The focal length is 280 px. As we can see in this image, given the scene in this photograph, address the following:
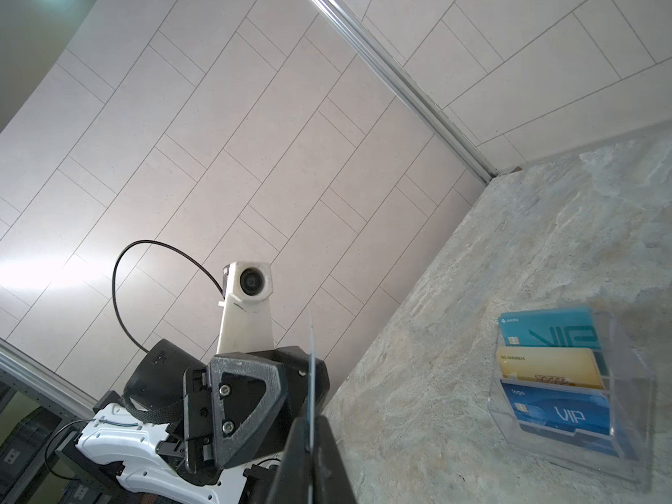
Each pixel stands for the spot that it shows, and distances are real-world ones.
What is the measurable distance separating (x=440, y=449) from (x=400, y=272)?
439 millimetres

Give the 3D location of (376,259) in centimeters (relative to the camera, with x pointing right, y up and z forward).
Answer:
(10.2, -2.4, 76.1)

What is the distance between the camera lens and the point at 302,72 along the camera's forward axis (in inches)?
27.47

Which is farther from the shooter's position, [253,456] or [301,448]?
[253,456]

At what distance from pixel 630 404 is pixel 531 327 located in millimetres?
88

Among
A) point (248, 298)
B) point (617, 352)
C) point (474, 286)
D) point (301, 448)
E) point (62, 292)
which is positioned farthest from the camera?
point (62, 292)

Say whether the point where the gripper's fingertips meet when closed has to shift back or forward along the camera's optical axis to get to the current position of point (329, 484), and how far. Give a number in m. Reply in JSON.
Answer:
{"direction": "back", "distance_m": 0.028}

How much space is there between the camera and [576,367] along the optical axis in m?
0.280

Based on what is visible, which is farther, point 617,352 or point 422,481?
point 422,481

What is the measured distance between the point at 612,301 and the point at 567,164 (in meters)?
0.313

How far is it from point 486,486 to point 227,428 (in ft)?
1.004

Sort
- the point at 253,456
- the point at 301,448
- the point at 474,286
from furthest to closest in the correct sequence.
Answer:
the point at 474,286
the point at 253,456
the point at 301,448

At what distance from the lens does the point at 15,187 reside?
55.6 cm

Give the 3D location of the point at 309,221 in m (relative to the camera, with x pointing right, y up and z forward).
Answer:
(-0.073, 0.069, 0.717)

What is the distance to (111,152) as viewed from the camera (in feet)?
1.978

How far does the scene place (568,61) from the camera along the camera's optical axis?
511 mm

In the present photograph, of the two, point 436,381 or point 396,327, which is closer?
point 436,381

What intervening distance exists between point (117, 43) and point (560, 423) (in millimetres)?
960

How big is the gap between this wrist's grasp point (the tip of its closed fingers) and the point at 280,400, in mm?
55

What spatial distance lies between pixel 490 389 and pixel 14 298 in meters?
0.929

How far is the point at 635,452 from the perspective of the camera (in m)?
0.247

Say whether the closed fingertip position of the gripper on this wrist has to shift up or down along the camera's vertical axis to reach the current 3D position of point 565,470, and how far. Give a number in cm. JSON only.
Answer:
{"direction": "down", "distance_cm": 13.4}

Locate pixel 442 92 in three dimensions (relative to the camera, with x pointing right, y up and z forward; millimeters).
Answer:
(239, 339, 707)

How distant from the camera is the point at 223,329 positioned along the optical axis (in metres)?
0.212

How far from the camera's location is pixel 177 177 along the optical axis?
63.8cm

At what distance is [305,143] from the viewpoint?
707 mm

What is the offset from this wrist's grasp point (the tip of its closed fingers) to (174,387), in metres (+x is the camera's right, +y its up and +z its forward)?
(-0.137, -0.059, 0.147)
